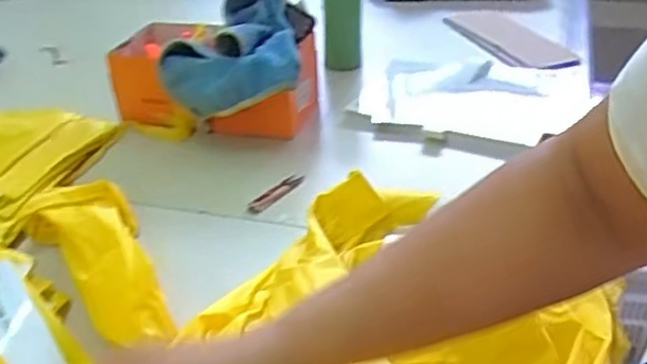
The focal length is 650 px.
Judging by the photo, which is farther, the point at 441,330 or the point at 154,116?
the point at 154,116

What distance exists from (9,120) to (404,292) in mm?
914

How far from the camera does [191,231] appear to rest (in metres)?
0.824

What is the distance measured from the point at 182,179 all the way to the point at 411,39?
0.685m

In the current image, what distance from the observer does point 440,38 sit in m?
1.467

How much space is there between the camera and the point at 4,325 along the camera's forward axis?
1.985 feet

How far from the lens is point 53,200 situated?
0.779m

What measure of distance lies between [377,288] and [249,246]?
45.4cm

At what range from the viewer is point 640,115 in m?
0.319

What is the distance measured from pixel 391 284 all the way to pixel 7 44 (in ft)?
3.994

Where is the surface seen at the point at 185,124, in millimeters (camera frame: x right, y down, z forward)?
(-233, -93, 1080)

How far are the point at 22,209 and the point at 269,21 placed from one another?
50.3 cm

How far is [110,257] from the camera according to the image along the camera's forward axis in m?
0.650

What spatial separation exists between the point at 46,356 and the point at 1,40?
950mm

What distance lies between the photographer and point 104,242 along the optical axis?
2.196ft

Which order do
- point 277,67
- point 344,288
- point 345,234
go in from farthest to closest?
point 277,67 → point 345,234 → point 344,288

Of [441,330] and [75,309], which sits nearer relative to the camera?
[441,330]

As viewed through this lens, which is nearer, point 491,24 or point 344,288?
point 344,288

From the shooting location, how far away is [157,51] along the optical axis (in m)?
1.039

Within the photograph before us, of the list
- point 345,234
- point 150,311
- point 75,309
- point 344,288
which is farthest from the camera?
point 345,234

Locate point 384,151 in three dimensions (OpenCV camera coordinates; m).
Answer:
(0.088, -0.044, 1.007)

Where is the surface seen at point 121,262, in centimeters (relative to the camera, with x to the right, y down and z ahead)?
(-20.4, 8.1, 63.5)

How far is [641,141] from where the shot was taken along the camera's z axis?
31.7cm
